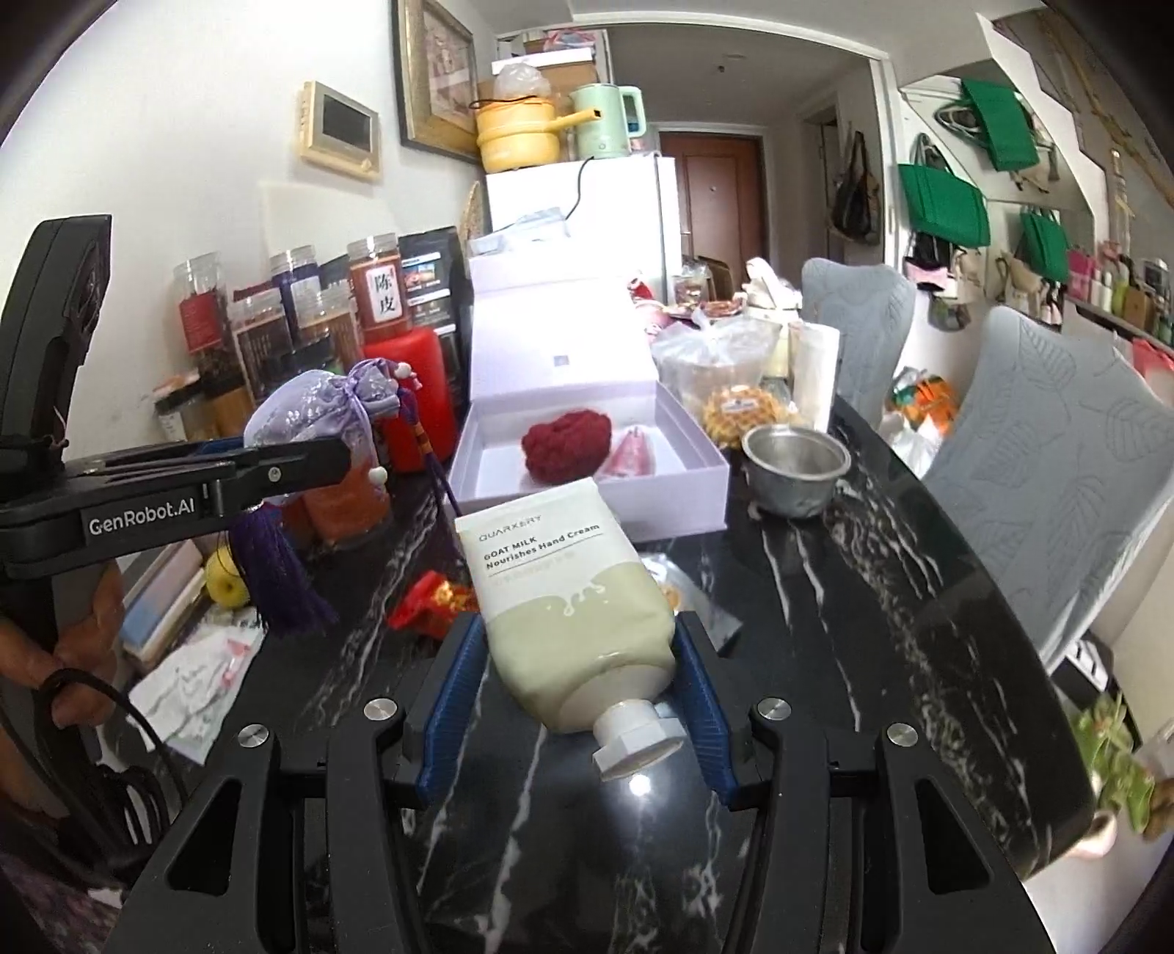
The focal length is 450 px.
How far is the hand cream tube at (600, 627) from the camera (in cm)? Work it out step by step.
Real size ≈ 4.8 cm
Edge pixels: (493, 662), (669, 605)
Size in the image = √((669 - 493)² + (662 - 605)²) = 185 px
Distance from the camera = focal length · real size / size in the image = 450 · 4.8 / 185 = 11.7 cm
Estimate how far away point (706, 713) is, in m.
0.080
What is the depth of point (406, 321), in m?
0.451
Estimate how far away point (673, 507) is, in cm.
34.8
